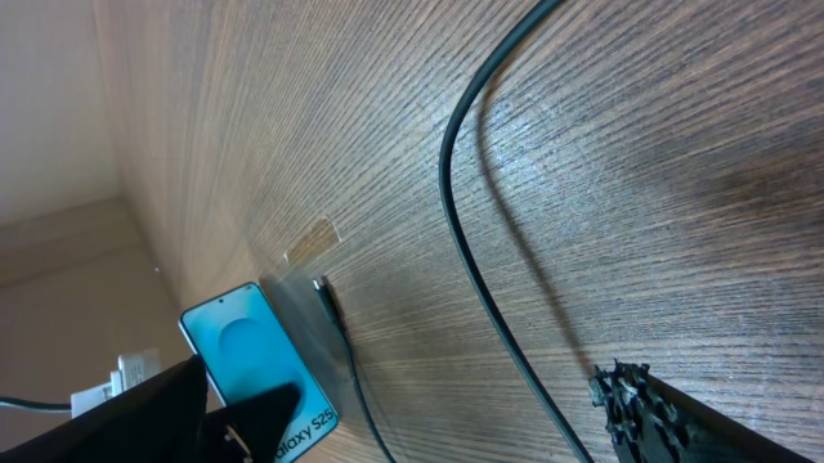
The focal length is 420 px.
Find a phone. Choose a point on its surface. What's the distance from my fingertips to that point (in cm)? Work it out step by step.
Where the fingertips would meet: pixel (407, 383), depth ≈ 9.5 cm
Phone: pixel (236, 335), depth ≈ 33.3 cm
Ahead = object depth − fingertip depth = 33.3 − 9.5 = 23.8 cm
Right of the fingertips ≈ -13.7 cm
Down from the fingertips ≈ 4.9 cm
Total distance = √(ahead² + right² + down²) = √(23.8² + (-13.7)² + 4.9²) = 27.9 cm
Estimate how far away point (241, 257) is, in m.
0.386
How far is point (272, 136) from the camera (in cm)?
24.9
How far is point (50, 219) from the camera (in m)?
0.822
